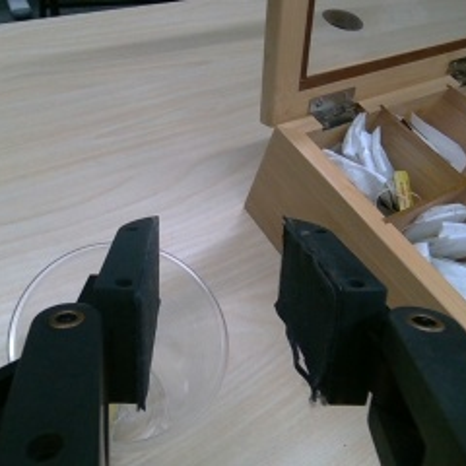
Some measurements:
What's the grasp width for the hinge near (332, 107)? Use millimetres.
Roughly 20 millimeters.
